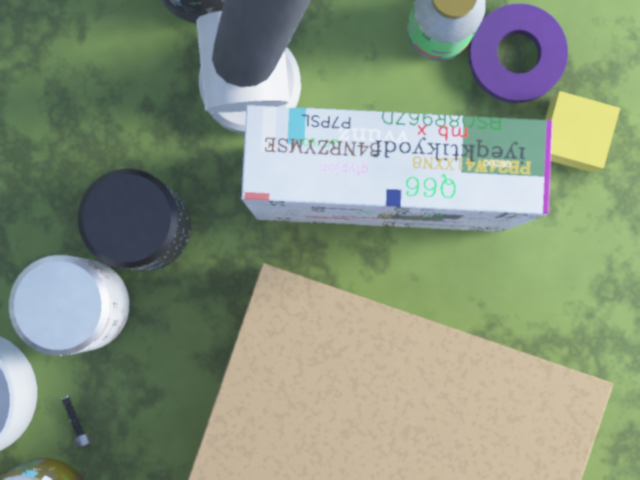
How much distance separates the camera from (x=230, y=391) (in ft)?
3.656

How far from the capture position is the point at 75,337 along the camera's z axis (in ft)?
3.554

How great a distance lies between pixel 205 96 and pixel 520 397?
0.292 meters

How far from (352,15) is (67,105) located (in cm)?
21.9

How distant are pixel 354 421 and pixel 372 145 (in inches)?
9.30

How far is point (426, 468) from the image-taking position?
1113 mm

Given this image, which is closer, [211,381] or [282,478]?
[282,478]

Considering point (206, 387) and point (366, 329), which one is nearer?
point (366, 329)

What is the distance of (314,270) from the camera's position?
1.207m

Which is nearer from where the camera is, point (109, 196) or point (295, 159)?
point (295, 159)

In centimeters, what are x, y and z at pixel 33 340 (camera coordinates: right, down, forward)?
(-18.8, 6.6, 108.3)

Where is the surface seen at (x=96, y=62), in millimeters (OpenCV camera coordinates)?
(-164, -130, 1212)

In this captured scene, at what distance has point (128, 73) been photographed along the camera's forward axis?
121.2cm

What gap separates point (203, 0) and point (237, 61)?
0.554 feet

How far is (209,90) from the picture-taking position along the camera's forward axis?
1067mm

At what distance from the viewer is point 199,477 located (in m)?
1.112

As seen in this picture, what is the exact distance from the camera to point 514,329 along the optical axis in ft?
3.955
